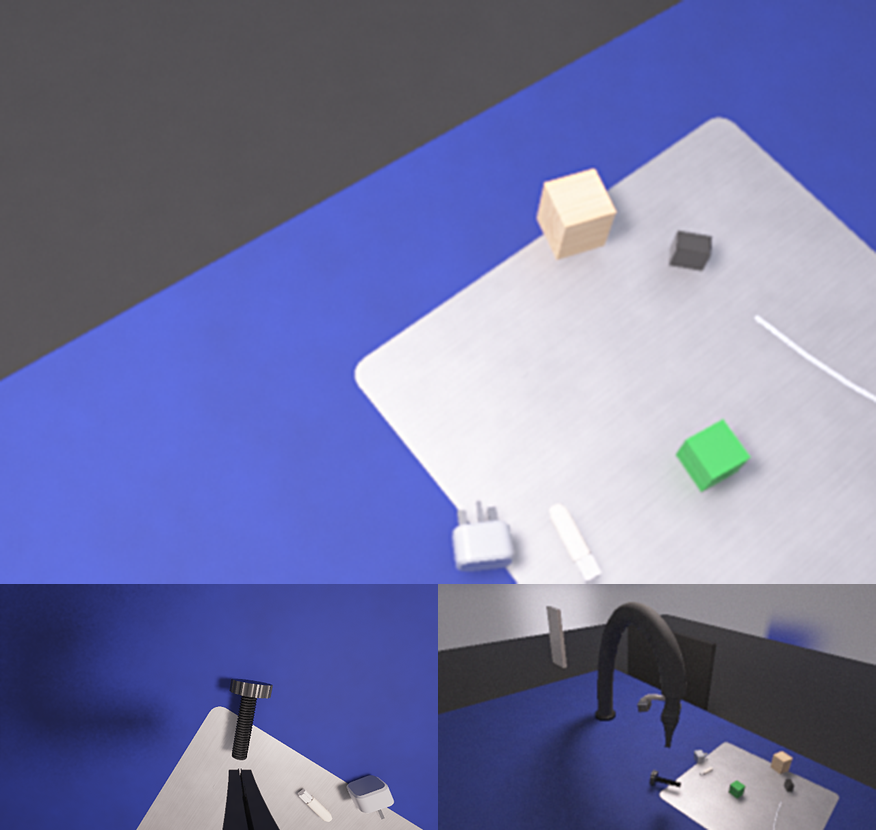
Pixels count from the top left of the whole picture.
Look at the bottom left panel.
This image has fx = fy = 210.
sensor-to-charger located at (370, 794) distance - 252 millimetres
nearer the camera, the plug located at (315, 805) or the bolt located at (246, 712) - The bolt
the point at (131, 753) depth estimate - 304 millimetres
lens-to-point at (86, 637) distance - 274 millimetres
